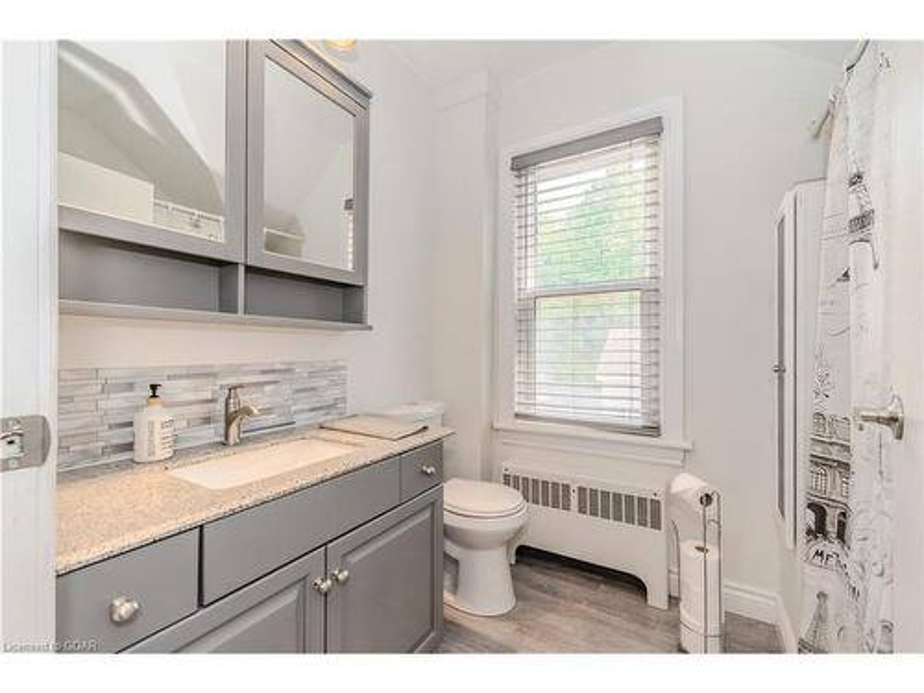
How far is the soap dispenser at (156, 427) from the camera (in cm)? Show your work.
Opposite edges: (155, 382), (153, 462)
Physical span ~ 22.1 cm
Apparent span = sqrt((155 - 153)**2 + (462 - 382)**2) = 80 px
Focal length ~ 410 px
Distance from the camera = focal length * physical span / apparent span = 410 * 22.1 / 80 = 113.3 cm
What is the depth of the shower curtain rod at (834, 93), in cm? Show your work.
Opposite edges: (865, 38), (812, 138)
Physical span ~ 33.3 cm
Apparent span = sqrt((865 - 812)**2 + (138 - 38)**2) = 113 px
Distance from the camera = focal length * physical span / apparent span = 410 * 33.3 / 113 = 120.8 cm
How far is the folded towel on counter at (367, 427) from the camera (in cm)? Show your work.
Opposite edges: (320, 425), (428, 428)
Physical span ~ 40.5 cm
Apparent span = sqrt((428 - 320)**2 + (428 - 425)**2) = 108 px
Distance from the camera = focal length * physical span / apparent span = 410 * 40.5 / 108 = 153.8 cm
